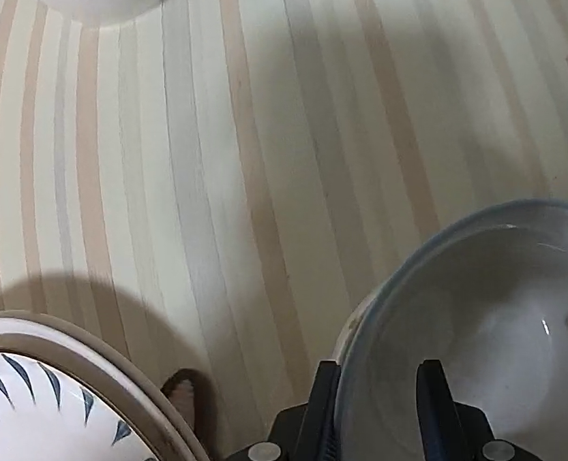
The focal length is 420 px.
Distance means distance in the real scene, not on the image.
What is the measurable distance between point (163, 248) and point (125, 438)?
98 mm

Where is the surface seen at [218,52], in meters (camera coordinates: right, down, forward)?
(-0.043, -0.105, 0.232)

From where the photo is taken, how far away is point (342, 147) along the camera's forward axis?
223 millimetres

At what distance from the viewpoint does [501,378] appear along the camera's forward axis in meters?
0.13

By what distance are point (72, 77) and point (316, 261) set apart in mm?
193

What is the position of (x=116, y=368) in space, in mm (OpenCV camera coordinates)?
(-76, 58, 168)

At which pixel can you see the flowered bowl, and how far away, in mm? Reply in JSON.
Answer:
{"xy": [517, 346], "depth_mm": 133}

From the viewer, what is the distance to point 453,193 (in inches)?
8.67

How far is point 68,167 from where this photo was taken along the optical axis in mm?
222

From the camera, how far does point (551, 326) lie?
0.13 meters

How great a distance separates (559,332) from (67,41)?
1.044ft

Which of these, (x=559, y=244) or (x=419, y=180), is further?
(x=419, y=180)

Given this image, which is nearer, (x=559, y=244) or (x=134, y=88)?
(x=559, y=244)

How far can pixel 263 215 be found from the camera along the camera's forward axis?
0.715 feet

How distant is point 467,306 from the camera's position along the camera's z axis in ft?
0.46

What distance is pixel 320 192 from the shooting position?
22.0cm

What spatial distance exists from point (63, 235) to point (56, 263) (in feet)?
0.05
